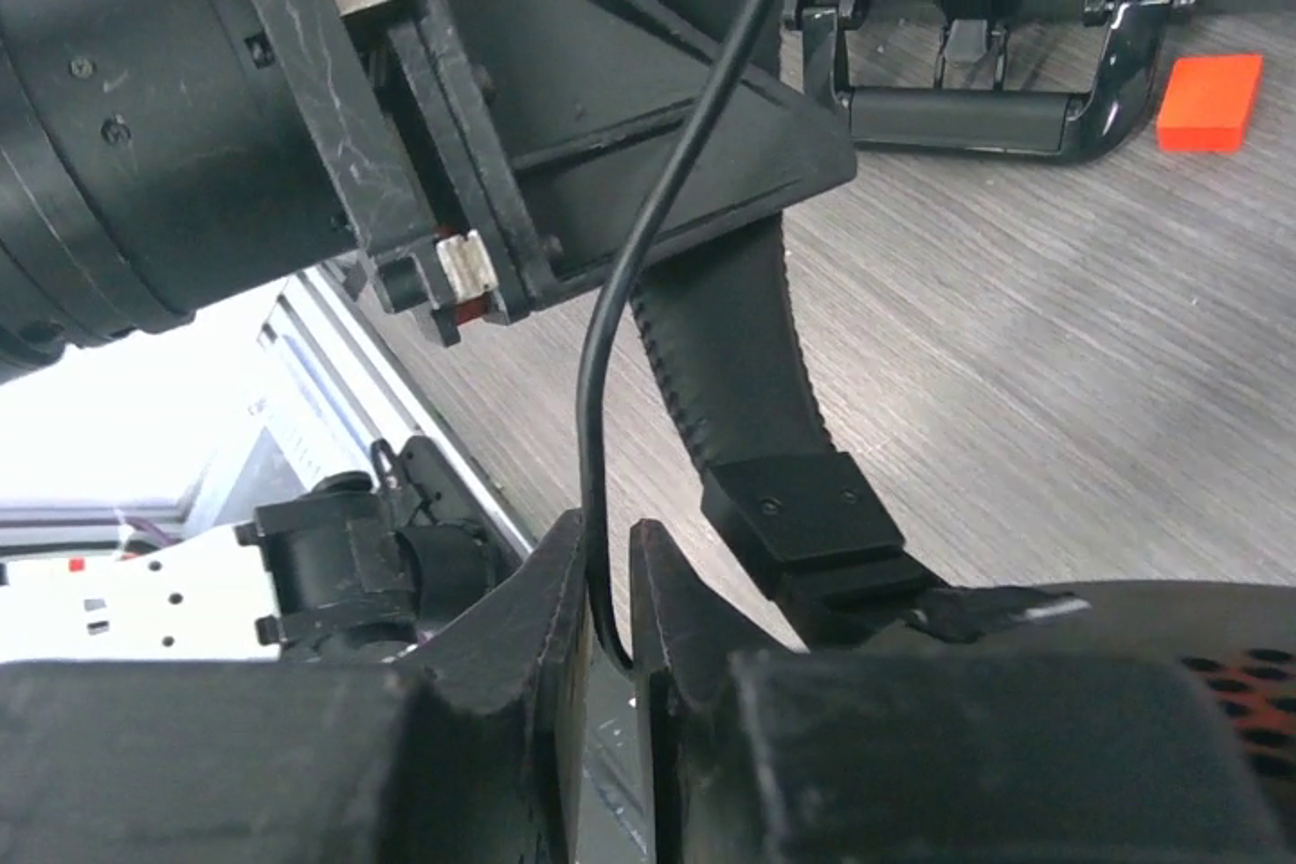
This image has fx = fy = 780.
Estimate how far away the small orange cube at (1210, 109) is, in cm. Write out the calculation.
Actual size ~ 3.2 cm
Opposite edges: (1210, 56), (1210, 152)
Size in the image = 152 - 56 = 96 px
Depth = focal length * actual size / size in the image = 780 * 3.2 / 96 = 26.0 cm
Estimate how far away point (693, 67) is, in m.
0.147
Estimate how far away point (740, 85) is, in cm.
15.2
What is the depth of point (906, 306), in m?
0.351
